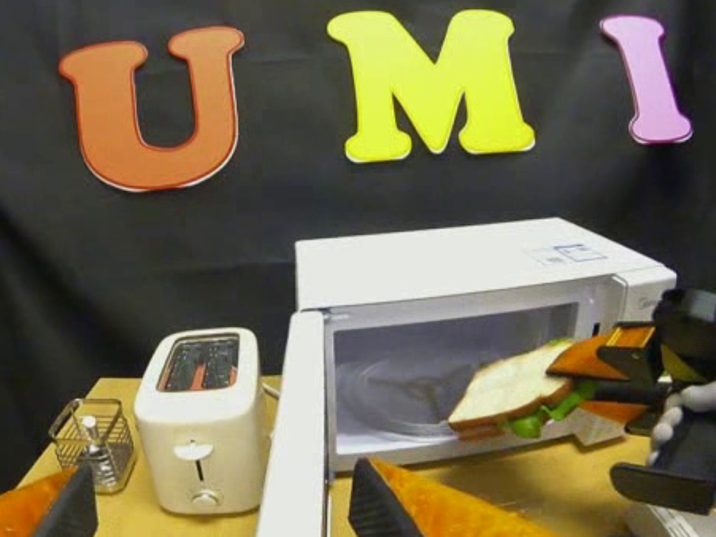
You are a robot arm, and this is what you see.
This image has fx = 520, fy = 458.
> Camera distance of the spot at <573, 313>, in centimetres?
50.4
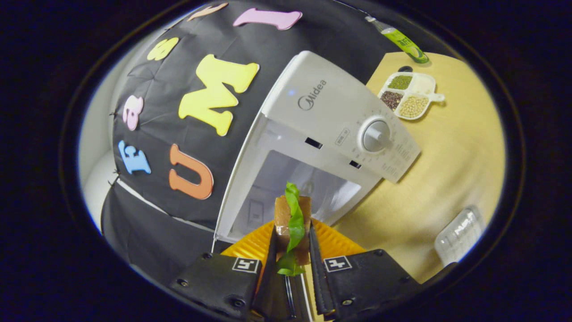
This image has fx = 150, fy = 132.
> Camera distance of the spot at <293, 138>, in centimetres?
16.2
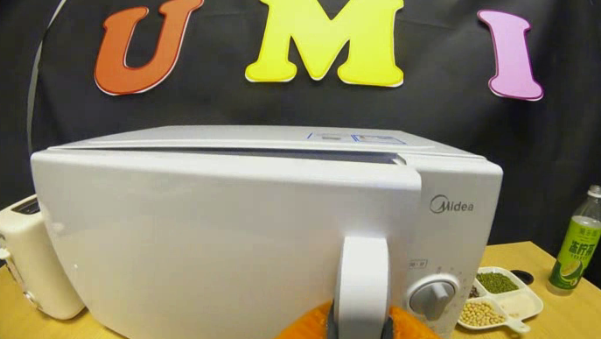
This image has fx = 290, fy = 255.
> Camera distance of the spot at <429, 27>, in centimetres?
53.3
